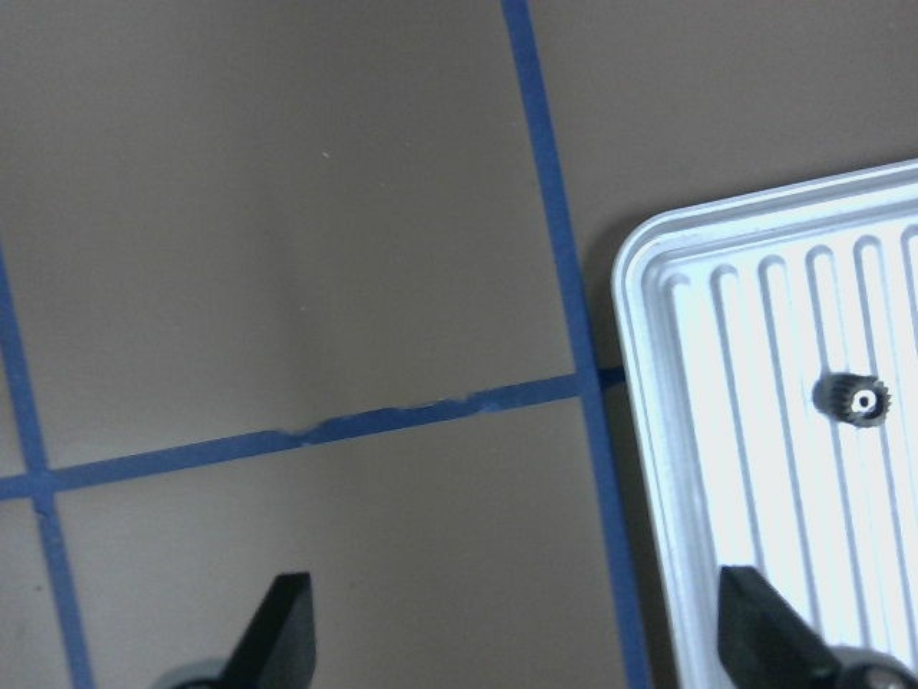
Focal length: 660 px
Are the gripper fingertips closer than 10 cm to the ribbed metal tray located at column 750, row 294?
A) No B) Yes
A
how far to strafe and how far to raise or lower to aim at the small black bearing gear located at column 855, row 401
A) 14.8 cm left; 2.5 cm down B) 14.8 cm left; 2.5 cm up C) 14.8 cm right; 2.5 cm up D) 14.8 cm right; 2.5 cm down
C
Moving forward 7 cm along where it's aimed, does the hand stay short of the small black bearing gear located at column 855, row 401?
A) No B) Yes
B
